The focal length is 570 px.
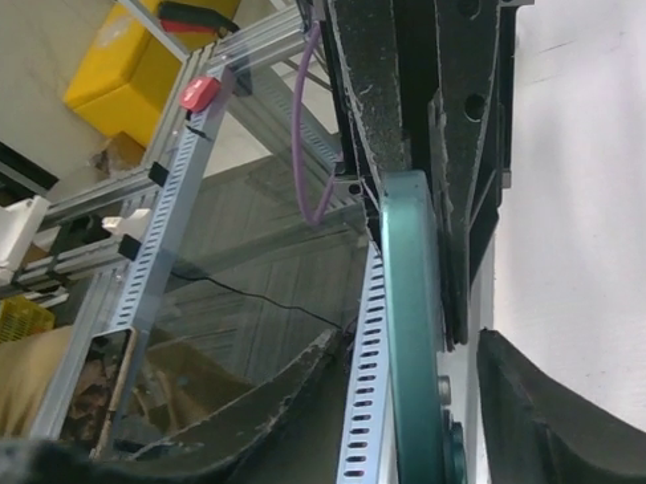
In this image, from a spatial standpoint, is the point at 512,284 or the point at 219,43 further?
the point at 219,43

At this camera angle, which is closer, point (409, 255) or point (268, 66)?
point (409, 255)

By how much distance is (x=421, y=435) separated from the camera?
9.2 centimetres

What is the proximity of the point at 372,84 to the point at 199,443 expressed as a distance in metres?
0.150

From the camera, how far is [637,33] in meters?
0.492

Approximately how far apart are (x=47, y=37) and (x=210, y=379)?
7.589 feet

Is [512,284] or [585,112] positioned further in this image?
[585,112]

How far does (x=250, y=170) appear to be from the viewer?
237.4cm

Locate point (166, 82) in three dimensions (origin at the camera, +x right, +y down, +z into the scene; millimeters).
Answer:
(-658, -682, 2655)

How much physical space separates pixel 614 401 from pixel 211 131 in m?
0.717

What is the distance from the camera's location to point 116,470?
0.144ft

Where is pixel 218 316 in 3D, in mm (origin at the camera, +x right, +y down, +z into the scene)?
(-343, 253, 1999)

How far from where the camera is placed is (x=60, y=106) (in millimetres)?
2725

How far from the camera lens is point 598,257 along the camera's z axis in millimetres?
399

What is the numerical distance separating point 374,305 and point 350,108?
31.9cm

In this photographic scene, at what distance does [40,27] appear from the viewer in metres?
2.728

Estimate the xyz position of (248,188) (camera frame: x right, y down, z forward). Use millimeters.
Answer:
(-276, -203, 2318)

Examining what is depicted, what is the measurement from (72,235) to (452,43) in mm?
826

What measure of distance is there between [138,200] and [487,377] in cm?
81.4

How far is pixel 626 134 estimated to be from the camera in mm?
441

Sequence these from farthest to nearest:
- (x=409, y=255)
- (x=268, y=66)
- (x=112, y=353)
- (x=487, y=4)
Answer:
(x=268, y=66) → (x=112, y=353) → (x=487, y=4) → (x=409, y=255)

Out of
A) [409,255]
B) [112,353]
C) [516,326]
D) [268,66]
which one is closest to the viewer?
[409,255]

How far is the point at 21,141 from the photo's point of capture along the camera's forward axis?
8.456ft
